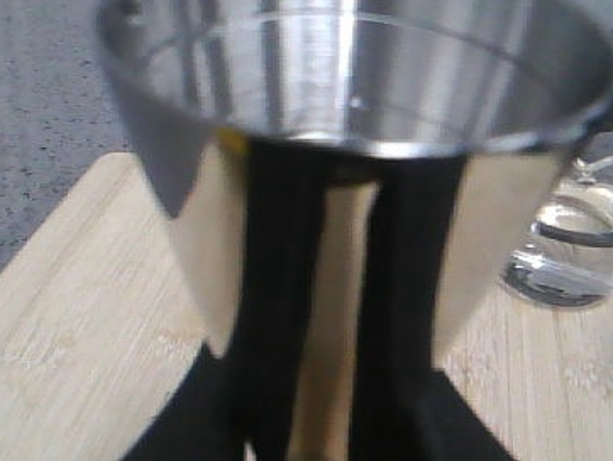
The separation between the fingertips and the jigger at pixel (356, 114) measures 44 mm.
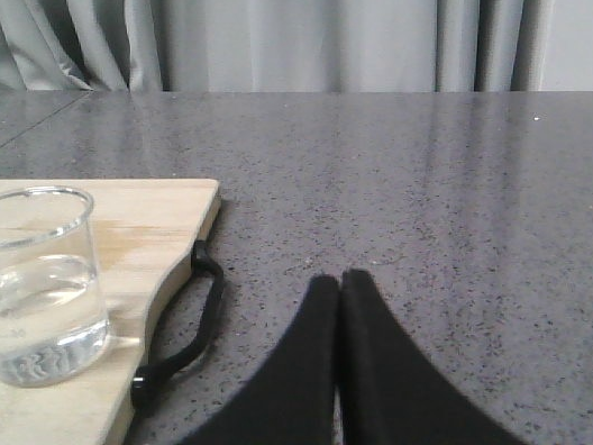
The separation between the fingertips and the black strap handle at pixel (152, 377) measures 134 mm.
